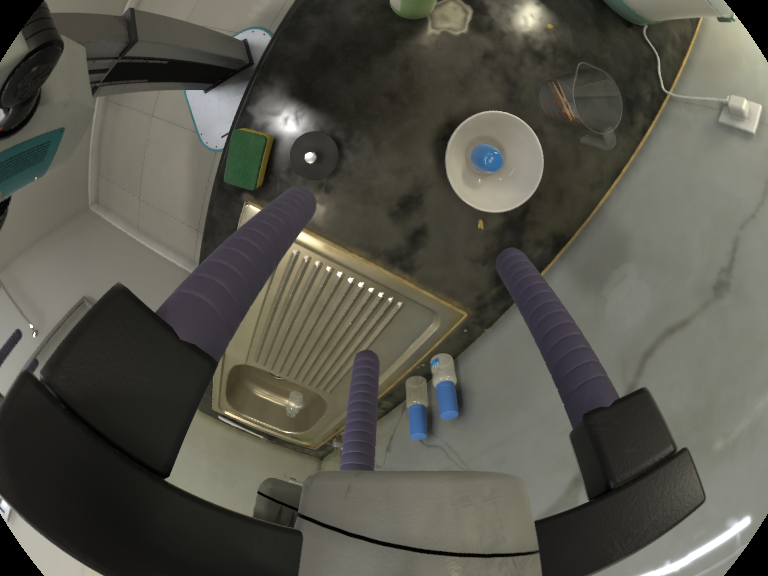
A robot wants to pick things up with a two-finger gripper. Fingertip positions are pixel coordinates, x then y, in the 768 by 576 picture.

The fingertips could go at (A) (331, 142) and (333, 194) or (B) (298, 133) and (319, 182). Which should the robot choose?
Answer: B

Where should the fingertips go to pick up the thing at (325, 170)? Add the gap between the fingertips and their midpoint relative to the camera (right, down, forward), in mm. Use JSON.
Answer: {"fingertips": [[304, 131], [326, 180]], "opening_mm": 90, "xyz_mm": [-110, -211, 382]}

